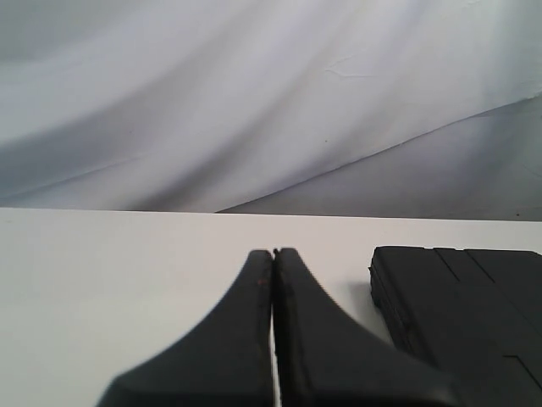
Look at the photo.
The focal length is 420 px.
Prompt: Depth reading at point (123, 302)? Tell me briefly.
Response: Close to 0.481 m.

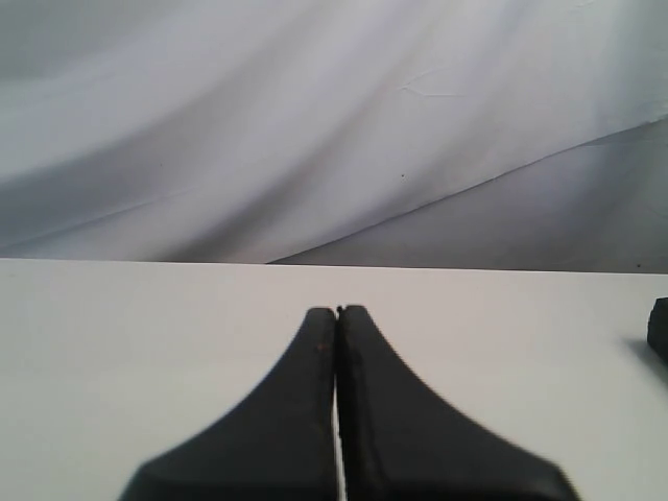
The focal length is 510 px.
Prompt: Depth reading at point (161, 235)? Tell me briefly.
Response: Close to 0.959 m.

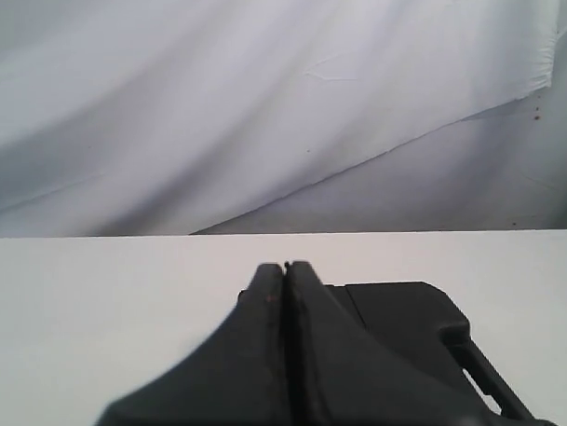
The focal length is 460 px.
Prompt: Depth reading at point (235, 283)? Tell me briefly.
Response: Close to 0.586 m.

